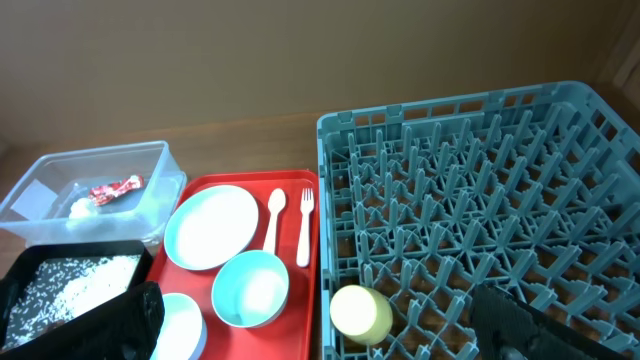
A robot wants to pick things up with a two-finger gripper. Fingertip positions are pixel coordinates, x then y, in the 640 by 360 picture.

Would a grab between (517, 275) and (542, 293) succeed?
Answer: No

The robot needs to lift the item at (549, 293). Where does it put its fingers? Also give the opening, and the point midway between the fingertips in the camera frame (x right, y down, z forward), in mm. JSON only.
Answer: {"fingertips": [[528, 292], [555, 314]], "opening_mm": 37, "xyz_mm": [298, 165, 426]}

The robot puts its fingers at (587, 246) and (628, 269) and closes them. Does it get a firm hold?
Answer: Yes

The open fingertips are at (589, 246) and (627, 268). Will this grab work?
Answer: Yes

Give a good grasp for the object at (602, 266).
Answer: [[592, 248], [622, 268]]

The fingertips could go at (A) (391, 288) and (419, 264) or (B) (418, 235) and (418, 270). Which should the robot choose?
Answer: A

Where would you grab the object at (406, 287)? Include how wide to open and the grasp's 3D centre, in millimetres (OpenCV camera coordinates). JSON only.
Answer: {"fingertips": [[393, 277], [418, 277]], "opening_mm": 34, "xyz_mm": [130, 144, 472]}

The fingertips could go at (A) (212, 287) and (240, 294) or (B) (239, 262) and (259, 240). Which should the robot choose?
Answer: A

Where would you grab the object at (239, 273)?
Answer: [[218, 325], [237, 309]]

